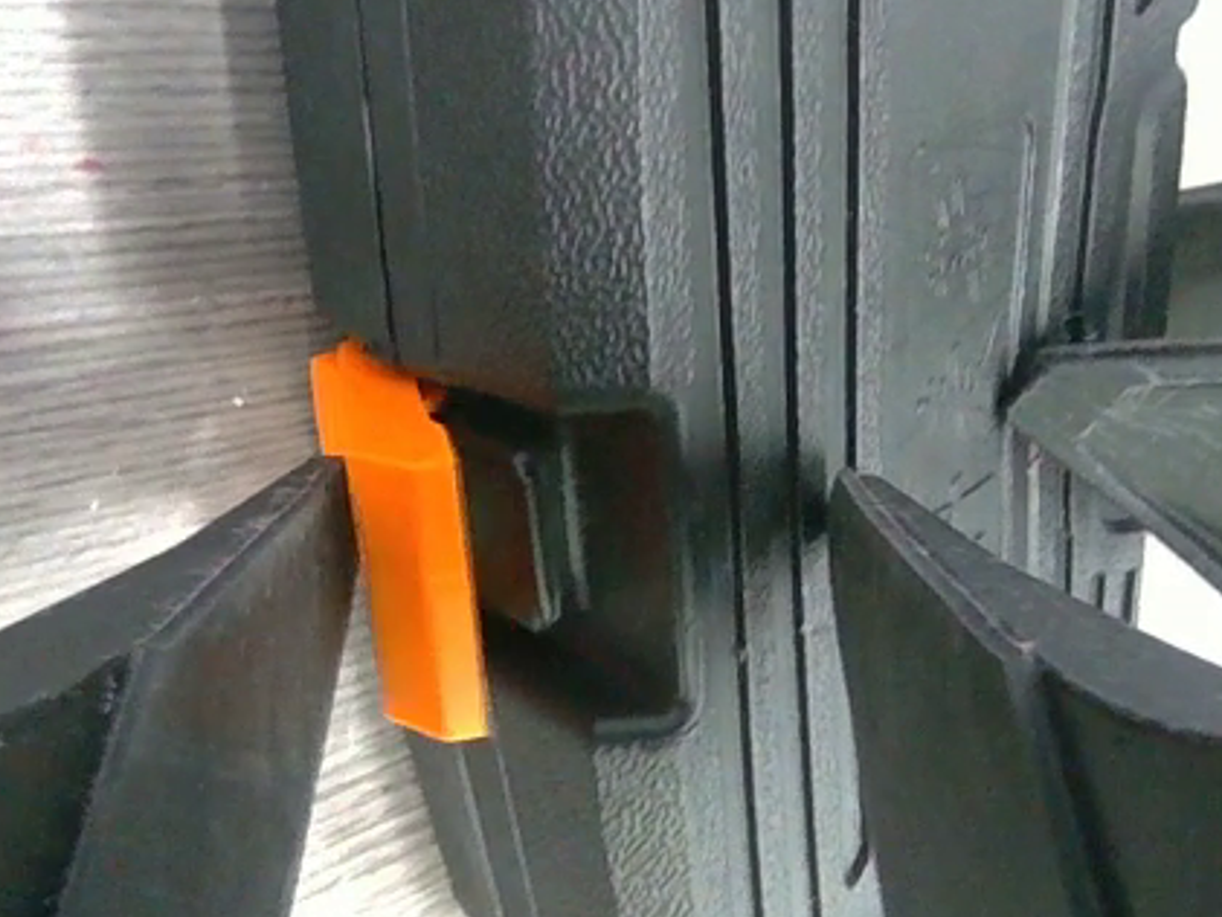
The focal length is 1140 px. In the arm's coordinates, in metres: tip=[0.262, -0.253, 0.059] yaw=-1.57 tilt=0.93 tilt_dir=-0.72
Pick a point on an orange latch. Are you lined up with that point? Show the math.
Orange latch: pixel (375, 419)
Going straight down, the gripper lands at: (588, 488)
Error right in the image ≈ -0.025 m
Error up in the image ≈ 0.011 m
Image right, in the arm's axes = (cos(yaw), sin(yaw)) = (cos(-1.57), sin(-1.57)) = (0.001, -1.000)
Image up, in the arm's axes = (-sin(yaw), cos(yaw)) = (1.000, 0.001)
Move = error right × image right + error up × image up = -0.025 × (0.001, -1.000) + 0.011 × (1.000, 0.001) = (0.011, 0.025) m
Goal = tip + move = (0.262, -0.253) + (0.011, 0.025) = (0.273, -0.228) m
Length of the move = √(0.011² + 0.025²) = 0.027 m
Lined up (within 0.02 m)? 0.027 ≥ 0.02, so no
